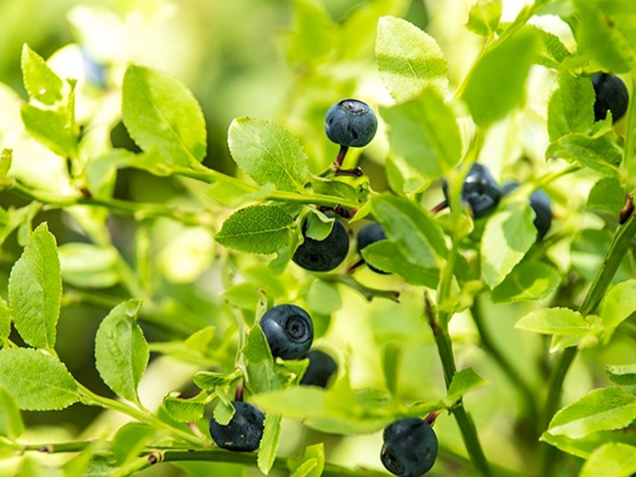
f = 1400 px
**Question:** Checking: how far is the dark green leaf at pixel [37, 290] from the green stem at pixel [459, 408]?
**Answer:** 57 mm

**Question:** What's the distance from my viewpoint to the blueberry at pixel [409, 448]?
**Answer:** 184 mm

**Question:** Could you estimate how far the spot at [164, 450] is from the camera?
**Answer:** 180 mm

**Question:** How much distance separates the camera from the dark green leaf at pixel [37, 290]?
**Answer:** 181 mm

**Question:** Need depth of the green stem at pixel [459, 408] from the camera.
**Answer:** 184 mm

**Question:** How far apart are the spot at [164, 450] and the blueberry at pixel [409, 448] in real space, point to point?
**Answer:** 32 mm

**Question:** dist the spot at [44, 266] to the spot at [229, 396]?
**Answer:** 29 mm

